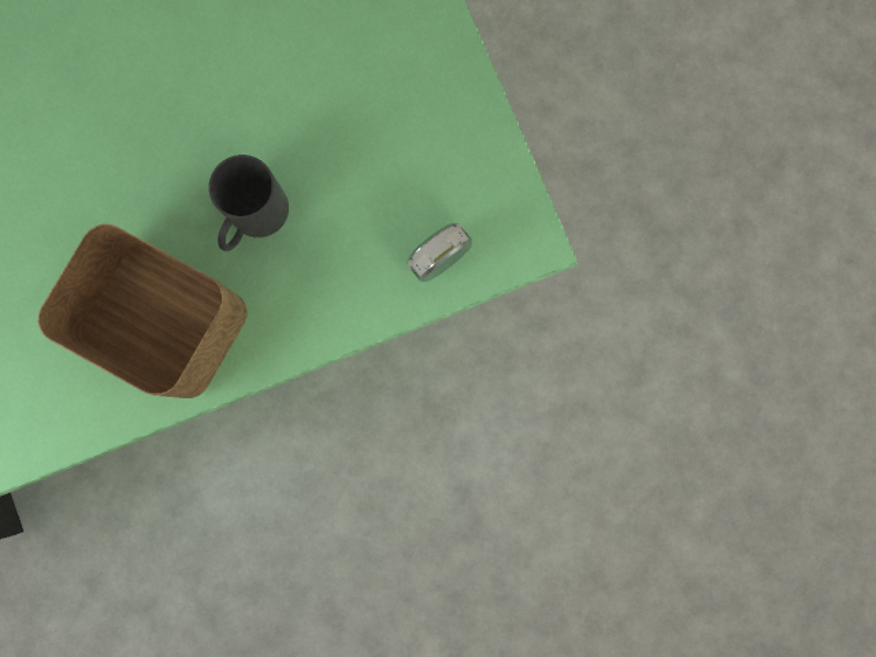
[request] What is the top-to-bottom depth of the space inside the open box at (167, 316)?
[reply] 12cm
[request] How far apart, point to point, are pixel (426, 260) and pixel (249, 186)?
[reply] 27cm
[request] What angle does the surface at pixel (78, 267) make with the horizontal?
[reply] 90°
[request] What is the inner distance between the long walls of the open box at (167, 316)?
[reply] 15cm
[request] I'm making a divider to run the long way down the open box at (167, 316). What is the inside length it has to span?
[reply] 18cm
